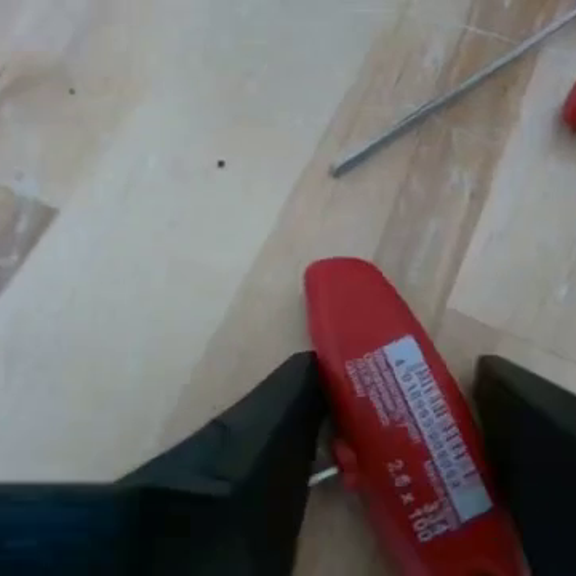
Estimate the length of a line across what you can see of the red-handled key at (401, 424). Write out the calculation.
True size ≈ 2.3 cm
Opposite edges: (335, 449), (464, 401)
Size in pixels = √((464 - 335)² + (449 - 401)²) = 138 px
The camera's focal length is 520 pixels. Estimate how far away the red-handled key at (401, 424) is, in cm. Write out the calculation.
Depth = focal length · true size / size in pixels = 520 · 2.3 / 138 = 8.7 cm
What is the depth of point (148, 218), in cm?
10.8
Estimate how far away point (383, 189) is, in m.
0.114
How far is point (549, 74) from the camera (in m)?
0.127
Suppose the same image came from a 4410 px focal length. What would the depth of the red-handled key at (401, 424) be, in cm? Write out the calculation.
Depth = focal length · true size / size in pixels = 4410 · 2.3 / 138 = 73.5 cm
